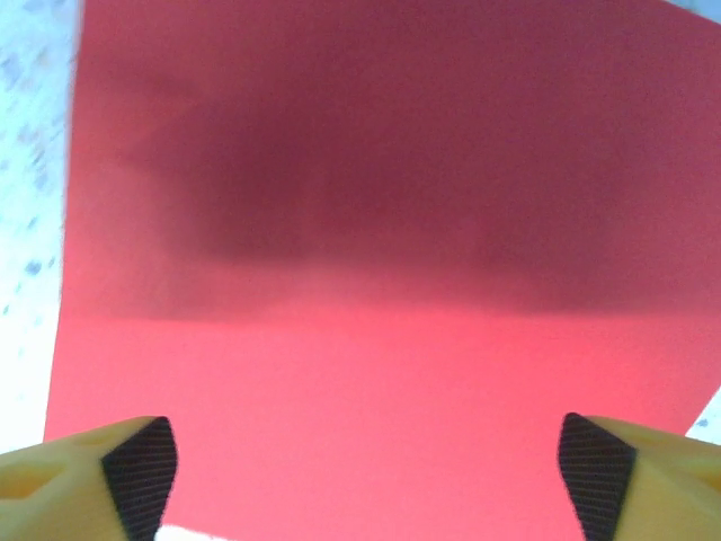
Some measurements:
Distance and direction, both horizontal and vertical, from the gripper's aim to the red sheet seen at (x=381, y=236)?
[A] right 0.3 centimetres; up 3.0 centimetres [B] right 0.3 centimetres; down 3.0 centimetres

A

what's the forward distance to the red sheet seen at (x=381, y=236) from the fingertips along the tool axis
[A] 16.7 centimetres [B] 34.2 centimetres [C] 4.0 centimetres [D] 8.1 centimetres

C

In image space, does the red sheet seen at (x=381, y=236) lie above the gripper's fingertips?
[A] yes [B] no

A

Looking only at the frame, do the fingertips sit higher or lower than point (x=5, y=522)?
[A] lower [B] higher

B

